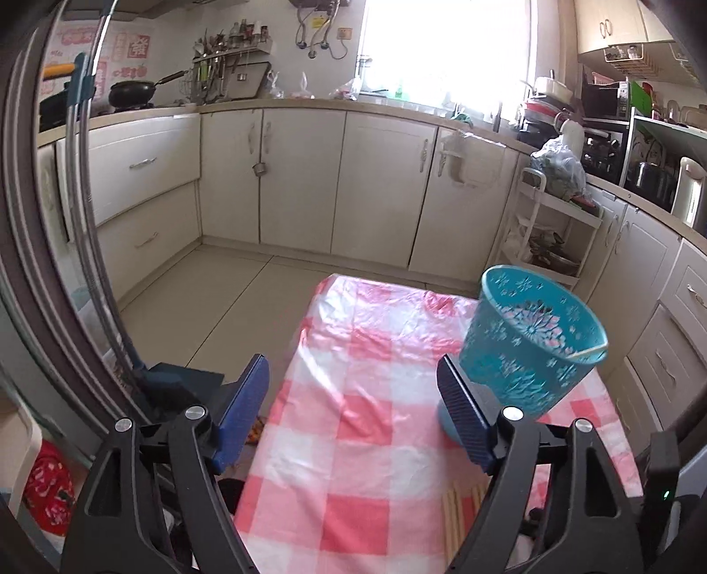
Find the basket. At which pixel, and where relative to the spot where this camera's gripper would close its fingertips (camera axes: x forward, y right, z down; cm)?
[530, 340], offset (1.5, 11.6, 0.0)

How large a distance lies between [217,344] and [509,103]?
1.988 metres

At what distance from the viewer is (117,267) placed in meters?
0.761

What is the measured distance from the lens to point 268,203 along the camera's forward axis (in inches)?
47.10

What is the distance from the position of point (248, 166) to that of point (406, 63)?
1.130 m

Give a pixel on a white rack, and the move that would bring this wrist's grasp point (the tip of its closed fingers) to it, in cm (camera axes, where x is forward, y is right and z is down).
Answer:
(548, 230), offset (82.3, 87.3, -28.4)

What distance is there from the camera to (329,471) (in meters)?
0.199

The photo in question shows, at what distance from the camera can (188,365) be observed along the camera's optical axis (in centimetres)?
74.2

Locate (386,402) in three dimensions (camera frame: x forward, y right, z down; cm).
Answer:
(27.3, 3.8, 12.5)

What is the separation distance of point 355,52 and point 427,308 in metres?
1.592

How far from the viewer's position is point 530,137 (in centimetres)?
109.9

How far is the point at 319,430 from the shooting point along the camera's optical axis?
23.5cm

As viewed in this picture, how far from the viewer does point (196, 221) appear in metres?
1.257

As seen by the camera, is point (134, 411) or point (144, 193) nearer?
point (134, 411)

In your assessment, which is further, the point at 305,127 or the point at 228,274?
the point at 228,274

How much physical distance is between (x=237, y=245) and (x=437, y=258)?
3.354 feet

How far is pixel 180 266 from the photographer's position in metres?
1.185

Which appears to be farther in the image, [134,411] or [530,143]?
[530,143]

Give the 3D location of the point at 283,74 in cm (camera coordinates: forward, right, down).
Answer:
(125.2, -41.2, -129.8)

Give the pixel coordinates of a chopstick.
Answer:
[453, 519]
